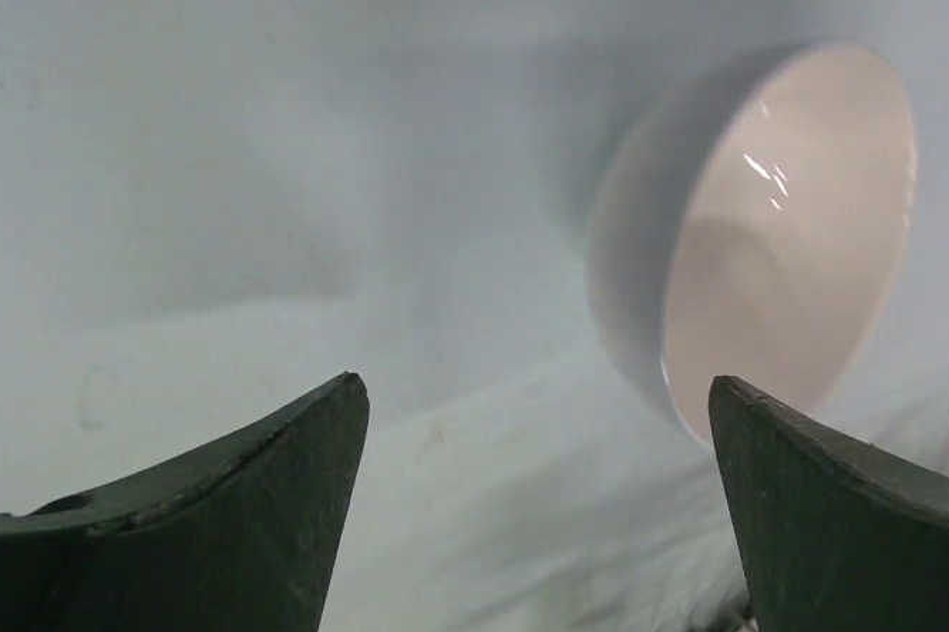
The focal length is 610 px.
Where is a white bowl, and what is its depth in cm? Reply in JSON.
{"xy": [749, 228], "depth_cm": 26.1}
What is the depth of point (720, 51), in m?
0.219
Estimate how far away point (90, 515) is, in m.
0.069
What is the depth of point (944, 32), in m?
0.306
